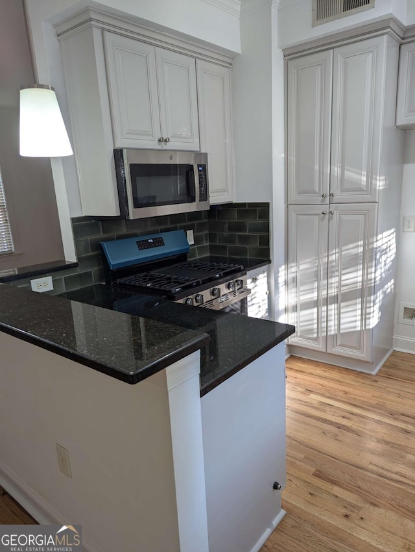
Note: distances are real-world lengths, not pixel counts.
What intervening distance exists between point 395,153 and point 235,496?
2.58 m

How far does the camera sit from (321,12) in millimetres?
2539

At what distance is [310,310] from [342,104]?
5.06 ft

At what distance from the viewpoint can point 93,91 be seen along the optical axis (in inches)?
81.7

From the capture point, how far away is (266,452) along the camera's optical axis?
5.08ft

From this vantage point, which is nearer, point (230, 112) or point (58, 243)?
point (230, 112)

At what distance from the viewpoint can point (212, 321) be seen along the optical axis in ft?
5.45

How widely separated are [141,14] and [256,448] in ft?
7.41

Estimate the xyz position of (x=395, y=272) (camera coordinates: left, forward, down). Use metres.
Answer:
(-1.56, 3.18, -0.03)

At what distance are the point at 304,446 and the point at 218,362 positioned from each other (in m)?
1.29

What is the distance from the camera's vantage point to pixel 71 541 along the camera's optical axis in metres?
1.51

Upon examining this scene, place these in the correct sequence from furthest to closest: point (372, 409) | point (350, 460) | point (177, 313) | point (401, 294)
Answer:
1. point (401, 294)
2. point (372, 409)
3. point (350, 460)
4. point (177, 313)

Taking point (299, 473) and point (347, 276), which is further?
point (347, 276)

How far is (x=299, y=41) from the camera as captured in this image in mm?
2672

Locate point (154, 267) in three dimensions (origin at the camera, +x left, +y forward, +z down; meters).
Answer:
(0.39, 2.81, -0.06)

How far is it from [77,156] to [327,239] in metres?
1.85

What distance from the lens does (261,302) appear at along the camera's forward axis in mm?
3000

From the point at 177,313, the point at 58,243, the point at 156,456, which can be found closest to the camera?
the point at 156,456

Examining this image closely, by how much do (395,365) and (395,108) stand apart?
76.8 inches

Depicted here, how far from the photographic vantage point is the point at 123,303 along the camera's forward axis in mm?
2062

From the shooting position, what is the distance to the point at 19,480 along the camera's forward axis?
5.95 feet

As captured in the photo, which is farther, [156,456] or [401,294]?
[401,294]

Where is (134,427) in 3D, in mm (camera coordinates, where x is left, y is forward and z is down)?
(216, 1138, 449)
